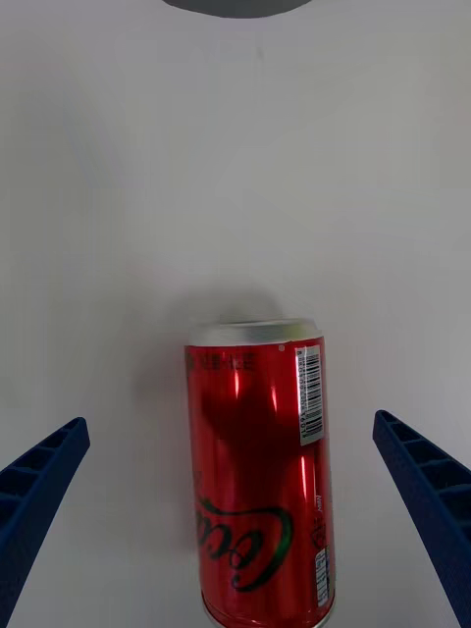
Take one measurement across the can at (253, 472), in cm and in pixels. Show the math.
True span ≈ 4.9 cm
Endpoints: (192, 475), (328, 469)
Span in pixels = √((328 - 192)² + (475 - 469)²) = 136 px
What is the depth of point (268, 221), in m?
0.178
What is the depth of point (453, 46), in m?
0.201
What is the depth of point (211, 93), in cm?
17.4
